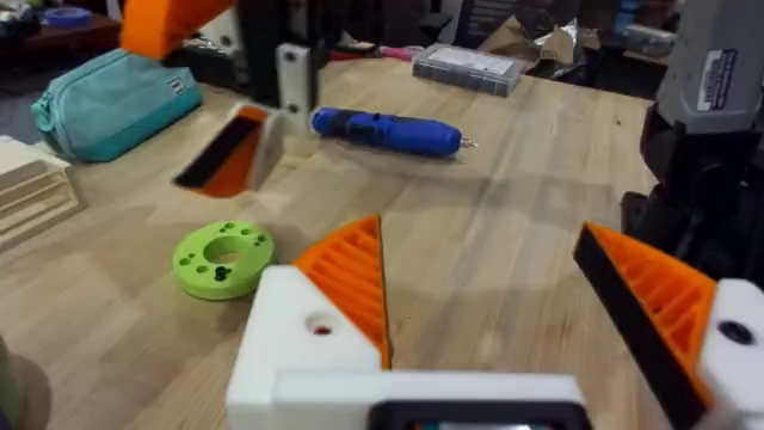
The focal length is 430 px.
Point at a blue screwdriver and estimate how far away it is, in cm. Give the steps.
Pixel: (427, 137)
Opposite edges: (391, 150), (396, 115)
Size in pixels = √((396 − 391)² + (150 − 115)²) = 35 px
Real size ≈ 4.6 cm
Distance from the camera = focal length × real size / size in pixels = 430 × 4.6 / 35 = 56.5 cm
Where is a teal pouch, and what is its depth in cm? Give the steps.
Pixel: (121, 97)
Opposite edges: (45, 140), (176, 68)
Size in pixels = √((176 − 45)² + (140 − 68)²) = 149 px
Real size ≈ 20.4 cm
Distance from the camera = focal length × real size / size in pixels = 430 × 20.4 / 149 = 58.9 cm
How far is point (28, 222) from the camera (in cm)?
41.7
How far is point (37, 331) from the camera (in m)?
0.334
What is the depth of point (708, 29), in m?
0.301
